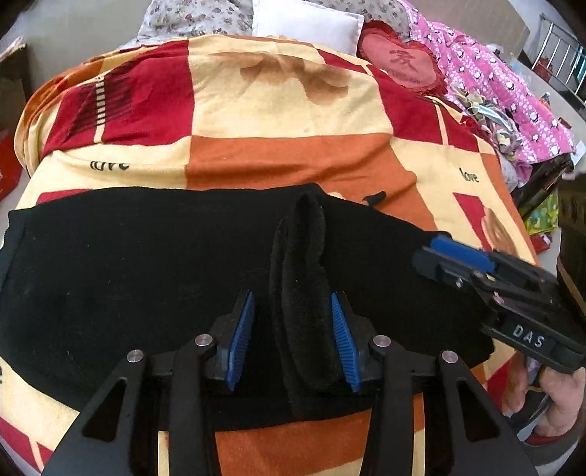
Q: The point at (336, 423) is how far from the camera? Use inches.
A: Looks like 4.3 in.
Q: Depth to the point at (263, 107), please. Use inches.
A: Its depth is about 9.4 in.
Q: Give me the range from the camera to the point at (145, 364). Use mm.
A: About 60 mm.
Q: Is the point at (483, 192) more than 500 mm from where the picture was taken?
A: No
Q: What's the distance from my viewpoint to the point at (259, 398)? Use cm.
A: It's 9.9 cm away.
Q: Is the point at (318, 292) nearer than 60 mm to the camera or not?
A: No
